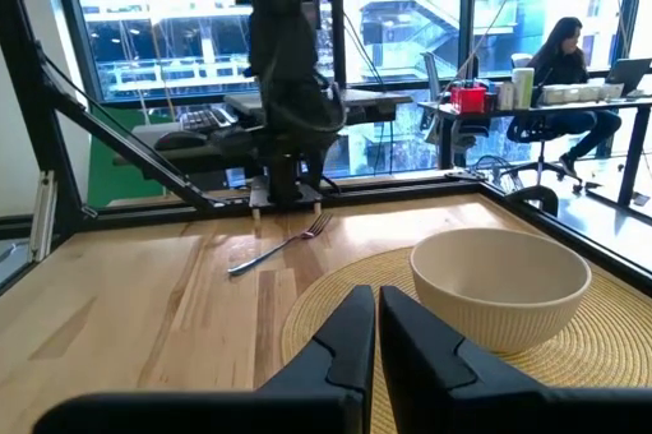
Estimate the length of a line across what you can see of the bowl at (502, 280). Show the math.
Physical size: about 14.4 cm
Edges: (418, 244), (570, 320)
Size in the image = sqrt((570 - 418)^2 + (320 - 244)^2) = 170 px
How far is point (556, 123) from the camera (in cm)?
289.2
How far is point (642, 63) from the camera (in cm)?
260.7
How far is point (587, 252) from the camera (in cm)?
52.2
